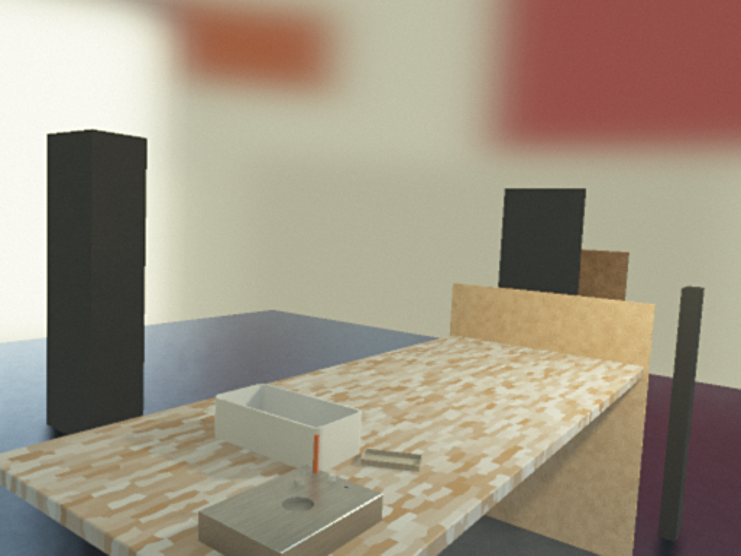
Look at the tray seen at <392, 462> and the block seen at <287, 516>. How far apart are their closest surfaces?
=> 13.7 centimetres.
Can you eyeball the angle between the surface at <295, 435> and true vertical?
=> 0°.
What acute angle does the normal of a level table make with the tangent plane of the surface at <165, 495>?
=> 90°.
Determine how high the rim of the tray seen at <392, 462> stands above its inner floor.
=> 1.0 centimetres.
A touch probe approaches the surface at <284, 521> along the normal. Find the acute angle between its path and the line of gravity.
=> 0°.
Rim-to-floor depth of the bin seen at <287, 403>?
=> 7.4 centimetres.
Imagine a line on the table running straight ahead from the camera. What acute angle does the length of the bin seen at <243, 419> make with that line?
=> 55°.
